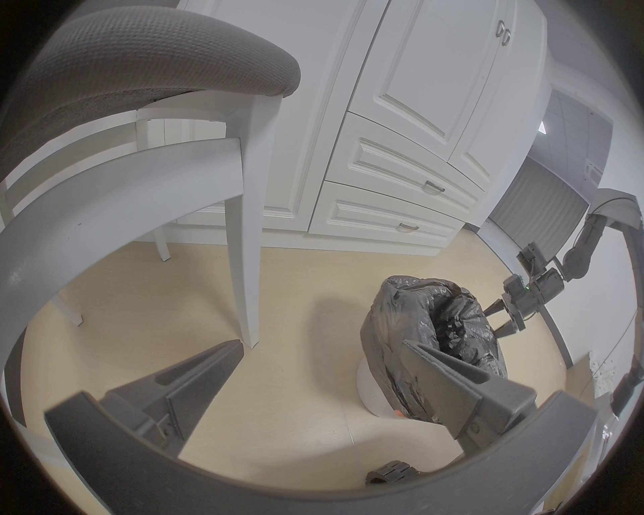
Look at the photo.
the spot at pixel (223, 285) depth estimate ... 422 mm
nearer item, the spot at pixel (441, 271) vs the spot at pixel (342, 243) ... the spot at pixel (342, 243)
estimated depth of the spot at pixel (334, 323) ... 443 mm
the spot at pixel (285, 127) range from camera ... 323 mm
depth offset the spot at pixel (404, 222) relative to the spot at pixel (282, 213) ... 138 mm
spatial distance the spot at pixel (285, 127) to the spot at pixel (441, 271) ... 940 mm
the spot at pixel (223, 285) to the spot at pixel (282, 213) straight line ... 262 mm
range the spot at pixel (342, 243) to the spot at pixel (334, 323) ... 306 mm
